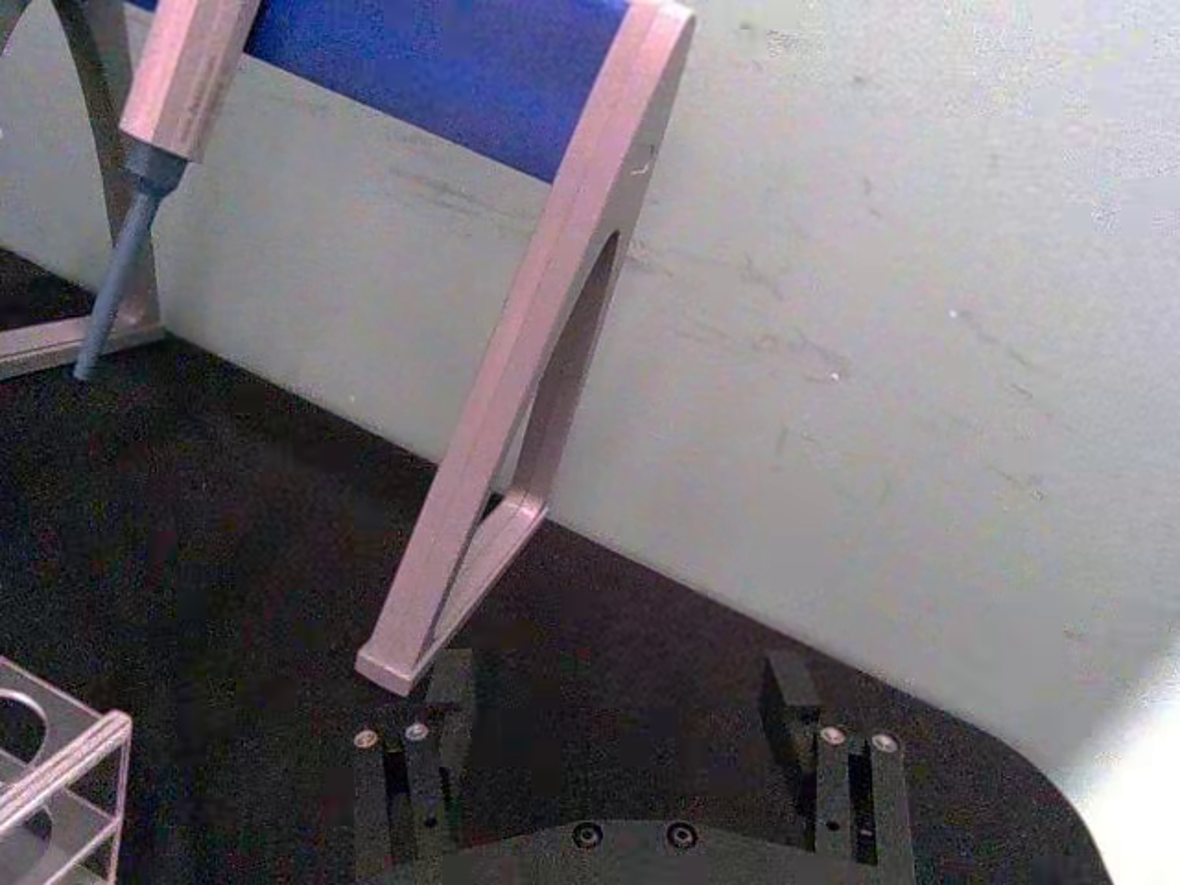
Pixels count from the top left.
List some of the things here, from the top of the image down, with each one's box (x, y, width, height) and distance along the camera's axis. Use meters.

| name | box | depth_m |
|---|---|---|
| pink metal stand | [0, 0, 164, 380] | 0.349 |
| pink metal stand | [356, 2, 337, 693] | 0.268 |

